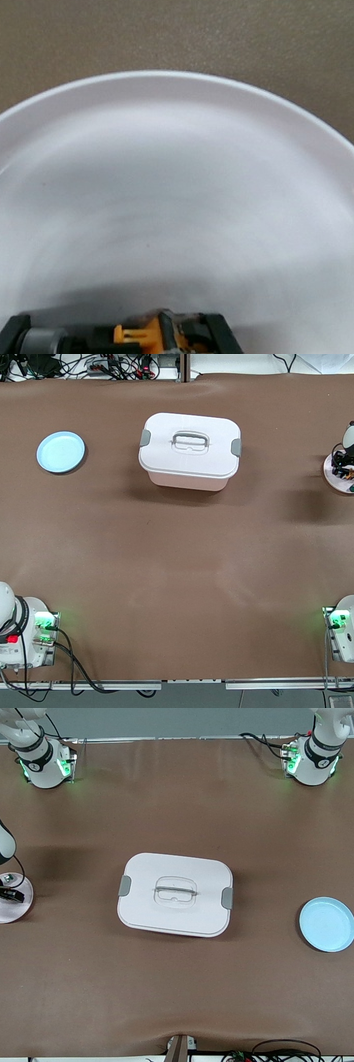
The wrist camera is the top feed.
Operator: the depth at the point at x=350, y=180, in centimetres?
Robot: Depth: 13.7 cm.
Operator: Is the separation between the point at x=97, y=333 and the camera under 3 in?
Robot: No.
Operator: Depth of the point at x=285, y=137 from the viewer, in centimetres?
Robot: Depth: 13.6 cm.
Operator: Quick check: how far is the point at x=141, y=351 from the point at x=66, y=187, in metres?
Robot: approx 0.062 m
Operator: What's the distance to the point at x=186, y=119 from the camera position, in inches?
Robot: Its depth is about 5.3 in.
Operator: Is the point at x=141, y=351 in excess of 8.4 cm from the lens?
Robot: Yes.
